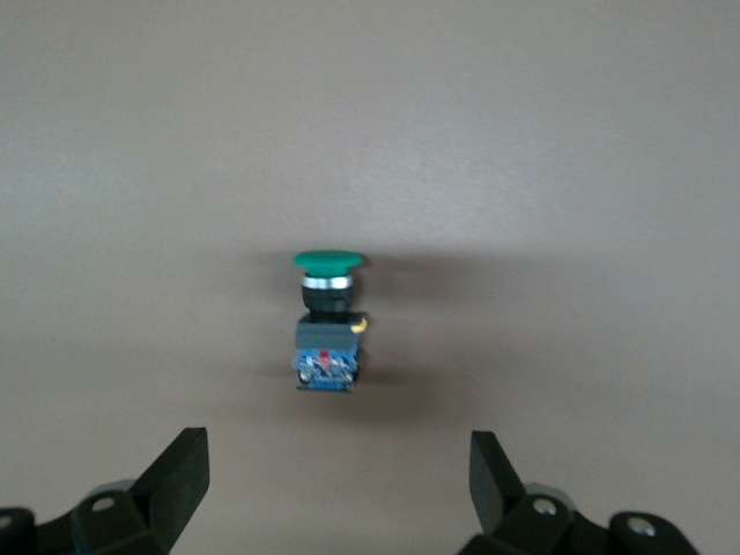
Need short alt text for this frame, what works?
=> Green mushroom-head push button on a plain grey surface
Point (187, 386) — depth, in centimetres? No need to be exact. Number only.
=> 29
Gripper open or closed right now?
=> Open, jaws apart
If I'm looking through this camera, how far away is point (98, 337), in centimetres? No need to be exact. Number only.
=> 30
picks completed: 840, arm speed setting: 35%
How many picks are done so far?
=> 840 picks
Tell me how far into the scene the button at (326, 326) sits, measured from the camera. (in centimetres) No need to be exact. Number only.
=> 25
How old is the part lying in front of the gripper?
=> Can't tell its age from a photo.
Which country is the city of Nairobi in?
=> Nairobi is in Kenya.
